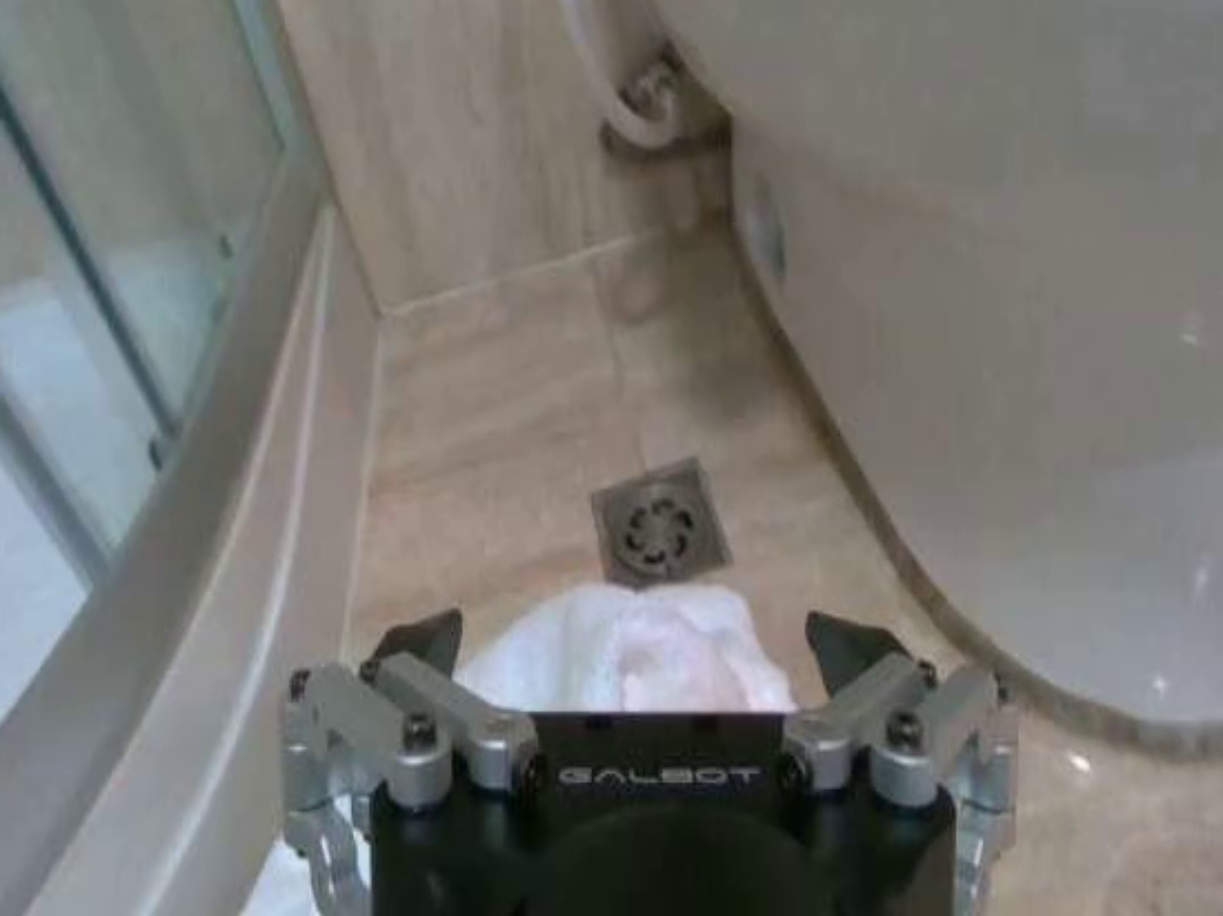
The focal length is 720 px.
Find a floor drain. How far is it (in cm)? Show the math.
Position in the image: (659, 521)
Edge pixels: (598, 548), (714, 509)
Size in pixels = √((714 - 598)² + (548 - 509)²) = 122 px
Physical size ≈ 9.2 cm
Distance from the camera = focal length · physical size / size in pixels = 720 · 9.2 / 122 = 54.3 cm
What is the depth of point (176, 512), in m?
0.439
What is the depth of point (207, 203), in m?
0.566
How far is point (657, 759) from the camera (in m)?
0.135
